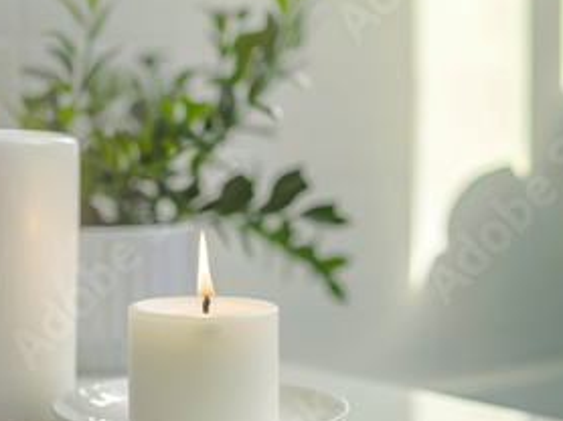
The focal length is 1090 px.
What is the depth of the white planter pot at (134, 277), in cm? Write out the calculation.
Endpoints: (124, 226), (124, 372)
True size ≈ 11.5 cm
Size in the image = 372 - 226 = 146 px
Distance = focal length · true size / size in the image = 1090 · 11.5 / 146 = 85.9 cm
